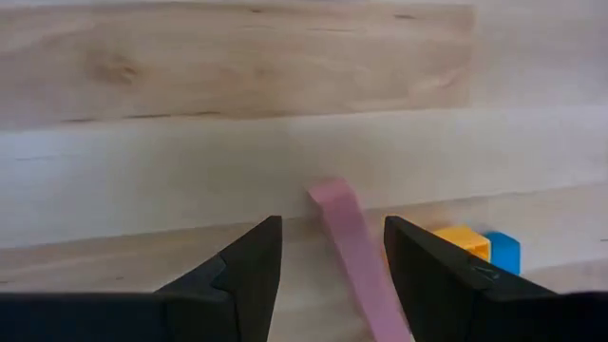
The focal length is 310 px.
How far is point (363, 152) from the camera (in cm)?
13.8
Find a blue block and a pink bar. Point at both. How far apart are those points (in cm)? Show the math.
Blue block: at (503, 249), depth: about 14.7 cm
Pink bar: at (353, 249), depth: about 13.9 cm
Gap across the image: about 7.4 cm
Depth gap = 14.7 - 13.9 = 0.8 cm
Total distance = sqrt(gap across the image^2 + depth gap^2) = sqrt(7.4^2 + 0.8^2) = 7.4 cm
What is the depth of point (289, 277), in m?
0.146
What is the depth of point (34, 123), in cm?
11.3
